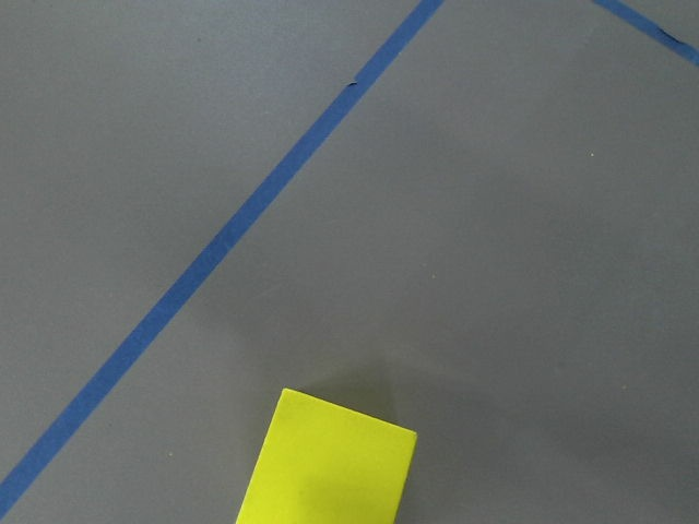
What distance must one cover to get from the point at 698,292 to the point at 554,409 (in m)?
0.096

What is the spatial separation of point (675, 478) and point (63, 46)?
0.367 m

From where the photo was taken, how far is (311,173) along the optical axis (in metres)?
0.254

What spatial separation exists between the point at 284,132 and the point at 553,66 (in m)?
0.152

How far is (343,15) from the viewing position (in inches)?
10.98

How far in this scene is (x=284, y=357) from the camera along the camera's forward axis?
0.757 ft

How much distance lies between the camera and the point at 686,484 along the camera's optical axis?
0.225m

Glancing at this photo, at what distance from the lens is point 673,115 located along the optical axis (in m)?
0.274

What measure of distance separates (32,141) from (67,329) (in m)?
0.098

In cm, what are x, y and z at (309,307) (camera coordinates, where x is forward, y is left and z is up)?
(23.7, 1.9, -2.0)

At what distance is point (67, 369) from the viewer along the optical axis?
225mm

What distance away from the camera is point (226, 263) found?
241 millimetres

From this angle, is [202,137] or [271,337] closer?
[271,337]

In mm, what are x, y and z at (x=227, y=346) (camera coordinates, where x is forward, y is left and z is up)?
(231, 55, -38)

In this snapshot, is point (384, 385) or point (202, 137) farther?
point (202, 137)

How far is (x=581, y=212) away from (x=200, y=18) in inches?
8.90

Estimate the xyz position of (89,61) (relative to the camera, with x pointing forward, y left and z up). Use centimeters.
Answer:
(26.5, 13.6, 10.6)

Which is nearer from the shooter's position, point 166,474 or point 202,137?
point 166,474

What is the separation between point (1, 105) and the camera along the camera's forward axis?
0.840 feet

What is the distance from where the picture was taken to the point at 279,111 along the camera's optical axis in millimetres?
262

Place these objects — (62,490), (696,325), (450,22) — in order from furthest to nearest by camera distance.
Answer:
(450,22) → (696,325) → (62,490)

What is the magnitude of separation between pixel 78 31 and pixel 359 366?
230mm

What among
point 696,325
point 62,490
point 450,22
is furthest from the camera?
point 450,22
